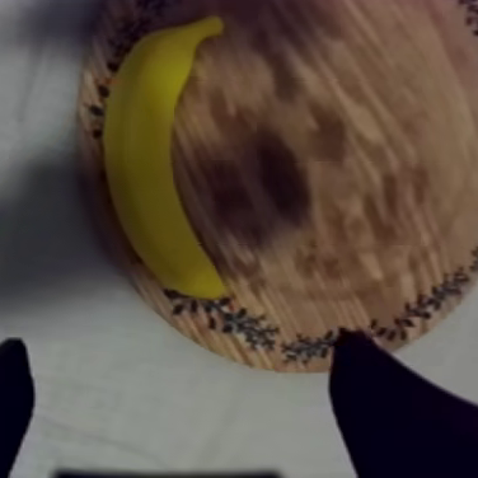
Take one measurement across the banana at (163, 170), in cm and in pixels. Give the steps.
Actual size ≈ 12.4 cm
Endpoints: (162, 30), (165, 287)
Size in pixels = √((165 - 162)² + (287 - 30)²) = 257 px
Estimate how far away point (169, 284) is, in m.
0.246
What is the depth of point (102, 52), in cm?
22.9
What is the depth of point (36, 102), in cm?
23.7
